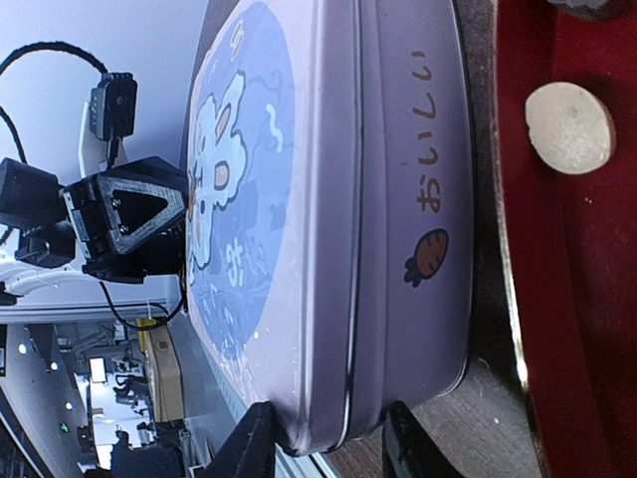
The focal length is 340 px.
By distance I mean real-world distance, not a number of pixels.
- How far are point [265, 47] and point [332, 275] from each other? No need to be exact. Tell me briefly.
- Somewhere around 8 cm.
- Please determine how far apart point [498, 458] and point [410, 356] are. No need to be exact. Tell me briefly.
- The distance is about 7 cm.
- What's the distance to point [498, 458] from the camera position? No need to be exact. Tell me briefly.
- Its depth is about 10 cm.
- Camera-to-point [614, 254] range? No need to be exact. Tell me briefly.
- Depth: 7 cm.
